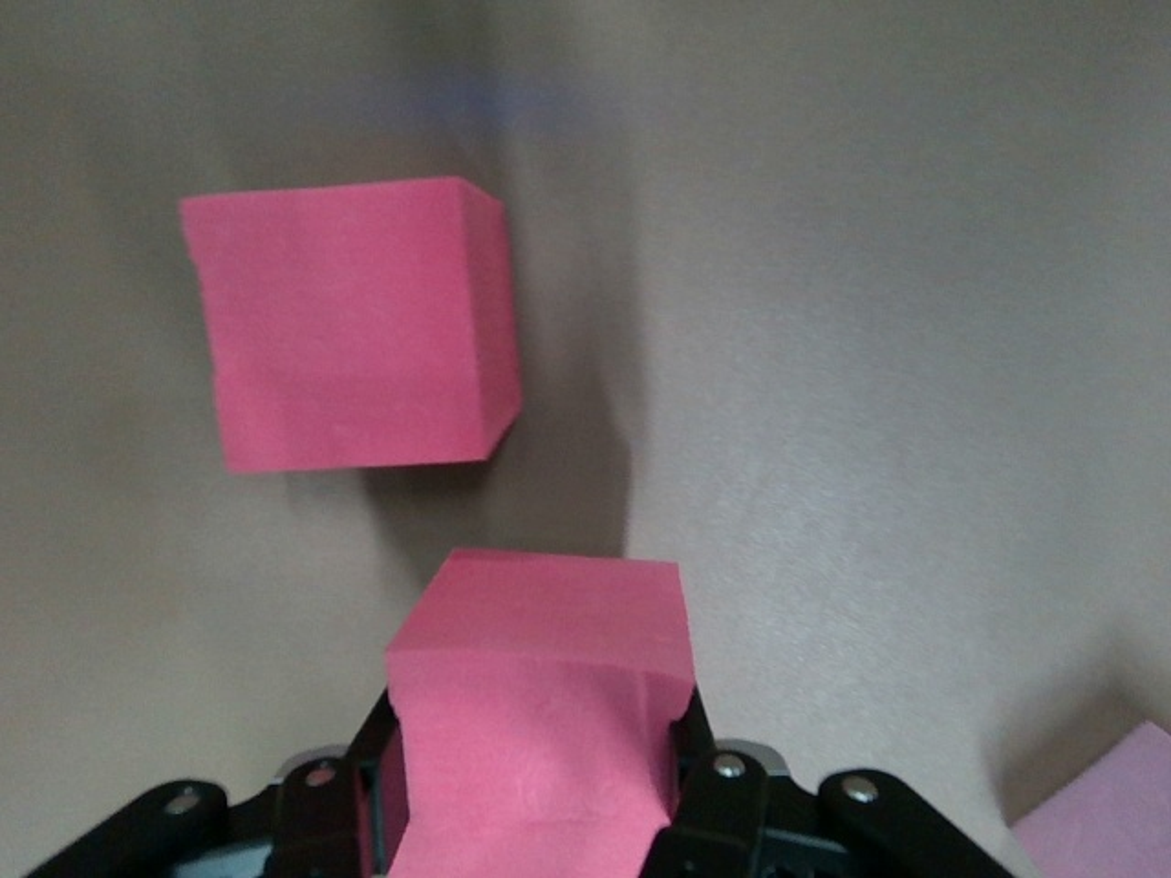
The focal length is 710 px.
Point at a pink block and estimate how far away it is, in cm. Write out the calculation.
Location: (359, 300)
Opposite edges: (343, 187), (362, 464)
Size in pixels = √((362 − 343)² + (464 − 187)²) = 278 px
True size ≈ 5.8 cm
Distance = focal length × true size ÷ size in pixels = 710 × 5.8 ÷ 278 = 14.8 cm
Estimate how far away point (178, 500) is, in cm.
22.2
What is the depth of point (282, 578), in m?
0.23
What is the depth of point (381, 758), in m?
0.12
